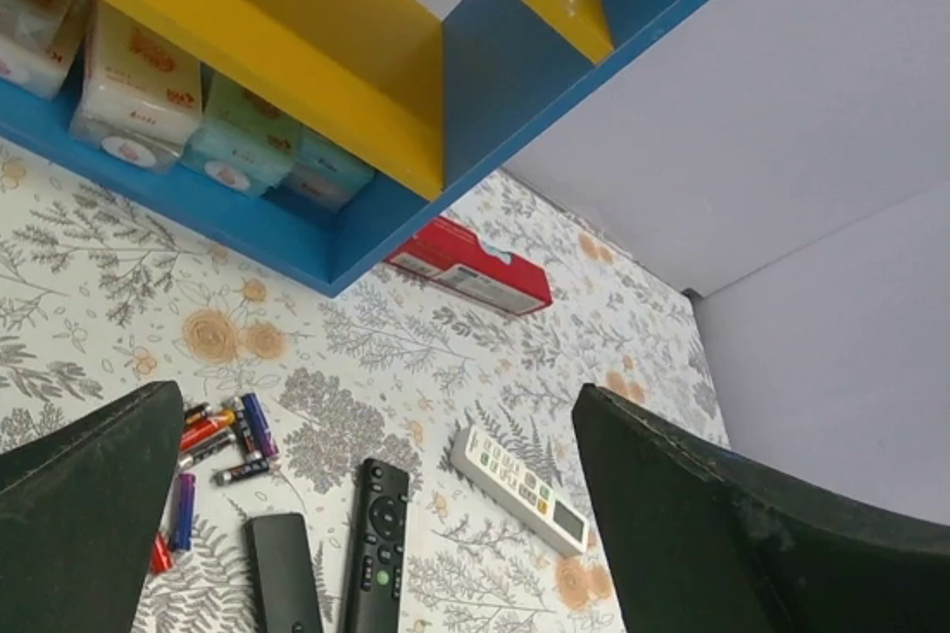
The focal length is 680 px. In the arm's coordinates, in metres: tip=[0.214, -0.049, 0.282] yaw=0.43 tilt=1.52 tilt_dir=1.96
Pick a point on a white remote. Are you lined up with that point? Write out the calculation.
White remote: at (480, 456)
Spot straight below the gripper: (21, 613)
Error right in the image: about 0.292 m
Error up in the image: about 0.157 m
Image right, in the arm's axes = (cos(yaw), sin(yaw)) = (cos(0.43), sin(0.43)) = (0.909, 0.417)
Image up, in the arm's axes = (-sin(yaw), cos(yaw)) = (-0.417, 0.909)
Move = error right * image right + error up * image up = 0.292 * (0.909, 0.417) + 0.157 * (-0.417, 0.909) = (0.200, 0.264) m
Goal = tip + move = (0.214, -0.049) + (0.200, 0.264) = (0.414, 0.215) m
Length of the move = sqrt(0.200^2 + 0.264^2) = 0.331 m
Lined up (within 0.02 m)? 0.331 >= 0.02, so no
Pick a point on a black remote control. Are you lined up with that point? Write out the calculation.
Black remote control: at (285, 590)
Spot straight below the gripper: (21, 613)
Error right in the image: about 0.133 m
Error up in the image: about 0.030 m
Image right, in the arm's axes = (cos(yaw), sin(yaw)) = (cos(0.43), sin(0.43)) = (0.909, 0.417)
Image up, in the arm's axes = (-sin(yaw), cos(yaw)) = (-0.417, 0.909)
Move = error right * image right + error up * image up = 0.133 * (0.909, 0.417) + 0.030 * (-0.417, 0.909) = (0.108, 0.083) m
Goal = tip + move = (0.214, -0.049) + (0.108, 0.083) = (0.322, 0.034) m
Length of the move = sqrt(0.108^2 + 0.083^2) = 0.136 m
Lined up (within 0.02 m)? 0.136 >= 0.02, so no
